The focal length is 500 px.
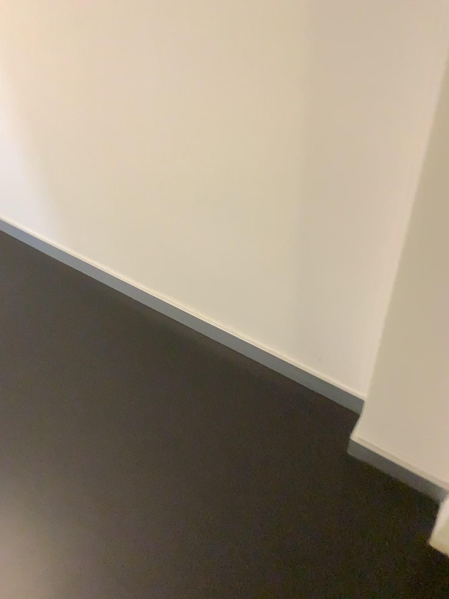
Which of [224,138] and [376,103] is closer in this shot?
[376,103]

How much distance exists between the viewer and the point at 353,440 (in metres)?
1.31

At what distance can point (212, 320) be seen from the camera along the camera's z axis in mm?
1615

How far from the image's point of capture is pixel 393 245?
0.99 m

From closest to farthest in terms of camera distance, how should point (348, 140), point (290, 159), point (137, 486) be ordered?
point (348, 140)
point (290, 159)
point (137, 486)

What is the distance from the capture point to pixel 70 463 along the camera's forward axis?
4.65 ft

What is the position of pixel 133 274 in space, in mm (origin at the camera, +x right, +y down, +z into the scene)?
(-322, -84, 1735)

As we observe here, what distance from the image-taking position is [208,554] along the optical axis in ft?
4.01

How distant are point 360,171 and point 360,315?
38 cm

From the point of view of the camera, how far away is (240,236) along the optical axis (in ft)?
4.18

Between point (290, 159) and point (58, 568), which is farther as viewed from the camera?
point (58, 568)

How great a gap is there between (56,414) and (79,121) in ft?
2.86

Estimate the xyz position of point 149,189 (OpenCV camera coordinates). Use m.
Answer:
(-0.21, -0.30, 1.38)

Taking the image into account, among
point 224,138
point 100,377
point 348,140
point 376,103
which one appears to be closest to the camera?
point 376,103

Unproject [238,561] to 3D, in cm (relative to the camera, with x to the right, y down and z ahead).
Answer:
(3, 64, 121)

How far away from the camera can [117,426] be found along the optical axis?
1.49 metres

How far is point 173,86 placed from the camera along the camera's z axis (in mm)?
1086

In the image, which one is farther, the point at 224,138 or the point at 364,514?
the point at 364,514

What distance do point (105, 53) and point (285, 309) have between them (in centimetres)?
77

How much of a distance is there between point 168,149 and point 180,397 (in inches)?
29.3

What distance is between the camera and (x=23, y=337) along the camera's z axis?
69.5 inches

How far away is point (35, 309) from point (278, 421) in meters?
1.01

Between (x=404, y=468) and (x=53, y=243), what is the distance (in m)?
1.49
